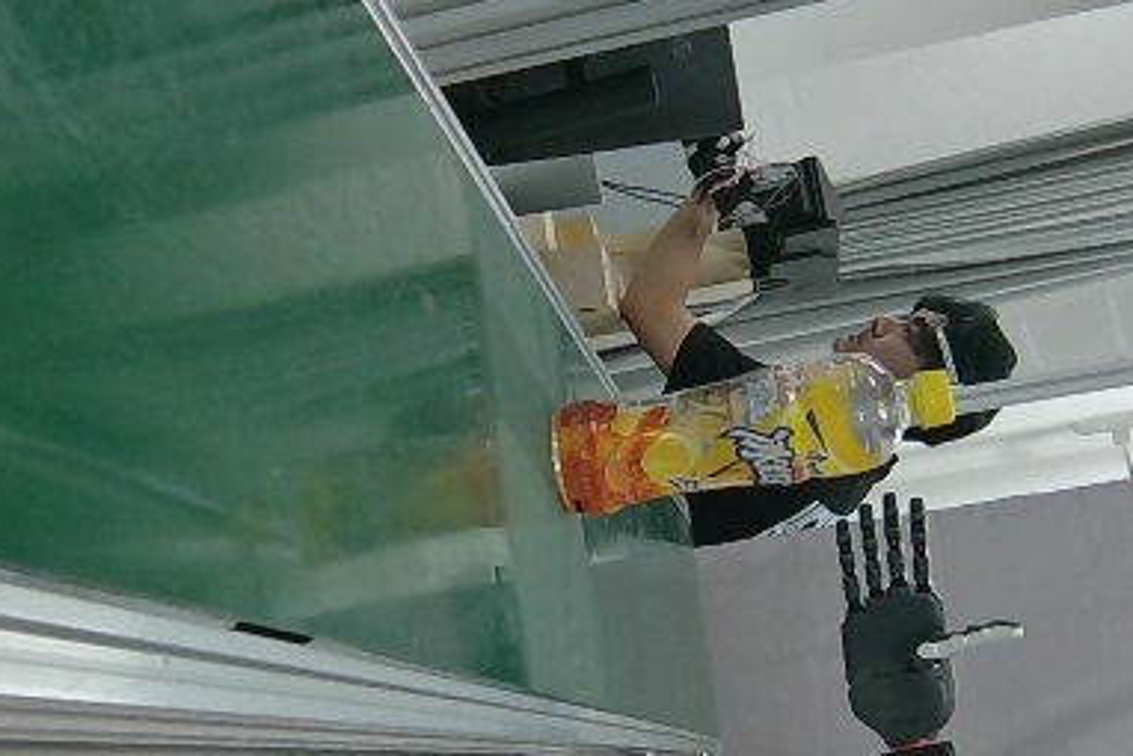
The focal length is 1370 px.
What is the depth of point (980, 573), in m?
1.816
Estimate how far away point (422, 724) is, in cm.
43.0
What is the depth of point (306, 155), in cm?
39.8
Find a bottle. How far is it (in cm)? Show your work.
Location: (784, 425)
Edge pixels: (745, 376), (762, 484)
Size in pixels = sqrt((762 - 745)^2 + (484 - 376)^2) = 109 px
True size ≈ 6.5 cm
Depth = focal length * true size / size in pixels = 1370 * 6.5 / 109 = 81.7 cm
